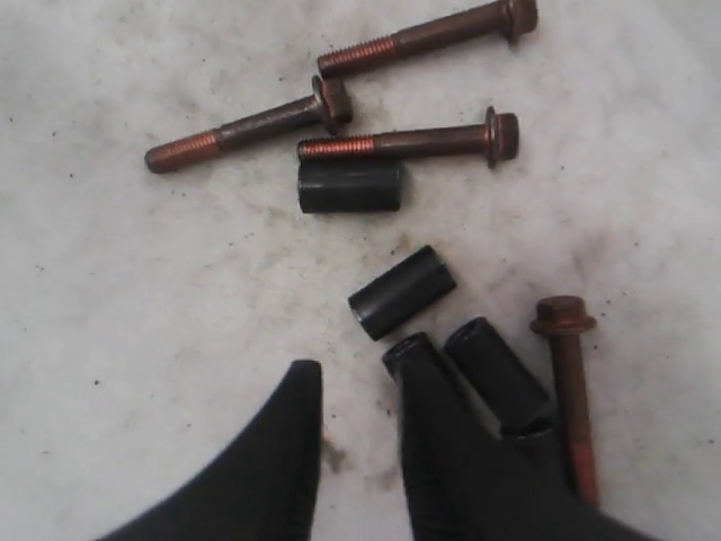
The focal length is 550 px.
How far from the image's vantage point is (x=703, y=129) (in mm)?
189

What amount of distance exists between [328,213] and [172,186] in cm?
5.7

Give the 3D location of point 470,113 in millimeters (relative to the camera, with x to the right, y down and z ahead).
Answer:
(38, -47, 194)

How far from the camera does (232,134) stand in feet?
0.62

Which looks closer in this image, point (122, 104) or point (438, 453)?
point (438, 453)

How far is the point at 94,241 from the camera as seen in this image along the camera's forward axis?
202mm

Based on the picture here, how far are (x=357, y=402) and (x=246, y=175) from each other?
0.09 m

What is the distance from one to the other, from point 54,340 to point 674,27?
24.3cm

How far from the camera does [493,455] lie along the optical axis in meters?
0.08

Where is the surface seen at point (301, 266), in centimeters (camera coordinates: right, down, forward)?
(-2.2, 0.7, 19.8)

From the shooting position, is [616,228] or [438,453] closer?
[438,453]

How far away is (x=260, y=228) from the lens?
0.20m

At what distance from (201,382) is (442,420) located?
13.2 centimetres

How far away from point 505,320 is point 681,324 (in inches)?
2.30

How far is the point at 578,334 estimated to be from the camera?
18.1cm

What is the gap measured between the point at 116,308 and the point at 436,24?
149 millimetres

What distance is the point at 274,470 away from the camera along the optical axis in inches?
2.98

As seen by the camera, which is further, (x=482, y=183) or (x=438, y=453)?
(x=482, y=183)

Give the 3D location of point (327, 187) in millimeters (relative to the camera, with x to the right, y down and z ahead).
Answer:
(-12, -19, 182)

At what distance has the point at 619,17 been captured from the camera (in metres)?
0.19

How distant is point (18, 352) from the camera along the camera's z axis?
0.20m
